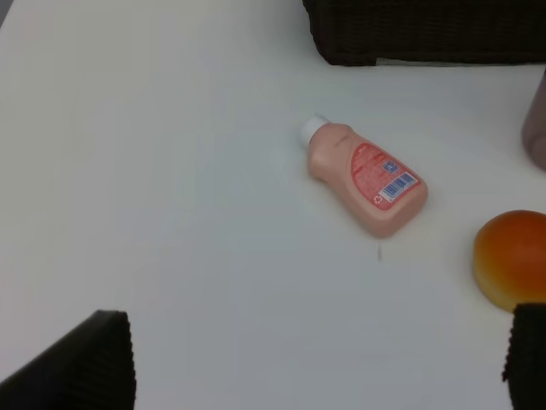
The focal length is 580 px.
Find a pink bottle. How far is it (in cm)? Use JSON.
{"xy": [381, 191], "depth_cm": 40.7}
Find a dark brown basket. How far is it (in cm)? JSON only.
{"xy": [393, 4], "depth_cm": 46.4}
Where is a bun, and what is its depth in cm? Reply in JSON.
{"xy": [526, 253], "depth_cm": 36.5}
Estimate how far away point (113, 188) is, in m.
0.45
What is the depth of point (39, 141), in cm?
47.8
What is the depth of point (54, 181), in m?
0.45
